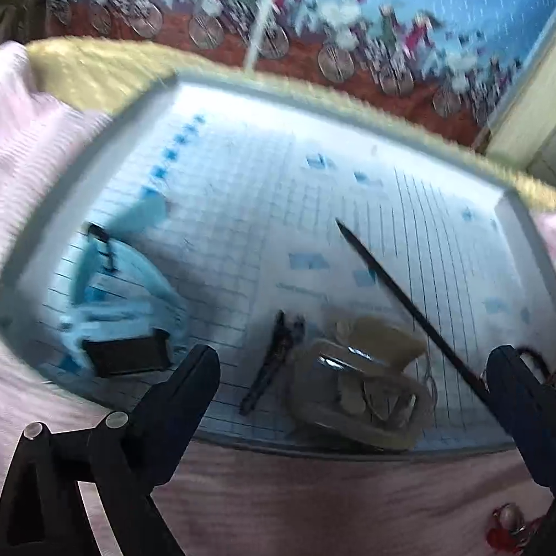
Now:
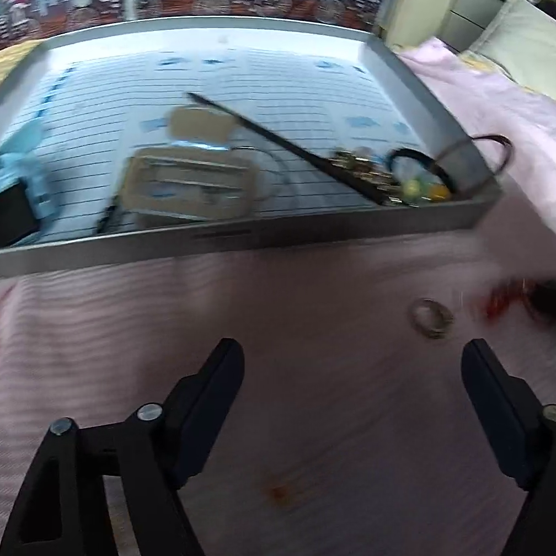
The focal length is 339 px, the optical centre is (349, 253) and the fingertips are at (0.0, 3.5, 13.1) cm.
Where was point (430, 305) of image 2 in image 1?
[513, 509]
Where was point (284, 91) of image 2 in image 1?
[434, 250]
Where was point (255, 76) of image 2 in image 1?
[403, 215]
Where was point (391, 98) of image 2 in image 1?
[520, 273]
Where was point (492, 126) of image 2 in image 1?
out of view
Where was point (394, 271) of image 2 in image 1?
[500, 482]
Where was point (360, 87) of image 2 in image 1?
[496, 254]
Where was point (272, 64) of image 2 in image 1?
[419, 201]
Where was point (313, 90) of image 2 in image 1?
[456, 252]
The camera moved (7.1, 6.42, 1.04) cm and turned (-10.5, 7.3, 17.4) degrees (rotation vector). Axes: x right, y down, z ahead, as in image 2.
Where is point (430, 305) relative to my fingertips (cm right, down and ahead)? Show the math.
In image 1: (513, 509)
Lens distortion: too large to triangulate
Depth by eye: about 15.4 cm
Right of the camera = (x - centre x) * depth / focal length = (430 - 349) * 15.4 / 339 = 3.7 cm
Down from the camera = (y - centre y) * depth / focal length = (305 - 253) * 15.4 / 339 = 2.4 cm
From the fingertips = (right, down, depth) - fingertips = (3.7, 2.4, 15.4) - (0.0, 3.5, 13.1) = (3.7, -1.1, 2.3) cm
Between the fingers? no
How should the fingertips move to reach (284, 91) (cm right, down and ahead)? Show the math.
In image 1: (434, 250)
Lens distortion: too large to triangulate
Depth by eye: about 24.1 cm
Right of the camera: about -5.1 cm
Down from the camera: about -12.7 cm
From the fingertips = (right, down, depth) - fingertips = (-5.1, -12.7, 24.1) - (0.0, 3.5, 13.1) = (-5.1, -16.2, 11.0) cm
Between the fingers? no
